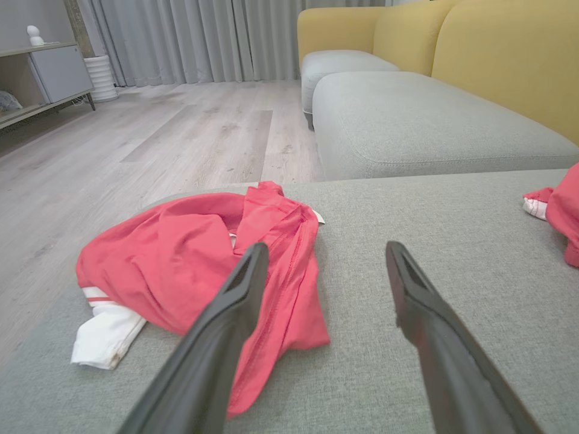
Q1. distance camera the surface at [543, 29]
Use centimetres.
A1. Roughly 74.1 cm

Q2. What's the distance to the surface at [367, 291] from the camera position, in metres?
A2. Roughly 0.243 m

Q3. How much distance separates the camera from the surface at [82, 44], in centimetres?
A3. Roughly 273.9 cm

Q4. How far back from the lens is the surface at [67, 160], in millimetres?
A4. Roughly 1689 mm

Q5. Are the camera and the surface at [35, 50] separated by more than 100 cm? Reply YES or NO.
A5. YES

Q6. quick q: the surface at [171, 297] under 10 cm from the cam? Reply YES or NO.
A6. NO

